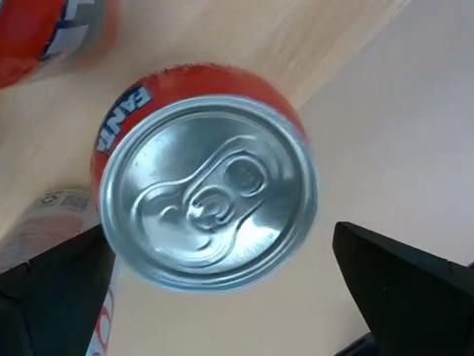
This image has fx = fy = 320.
Operator: How do I reposition the tool tip sideways and up or down so it's aimed at the Fanta can @ <208, 202>?
Robot: 7 mm left, 21 mm up
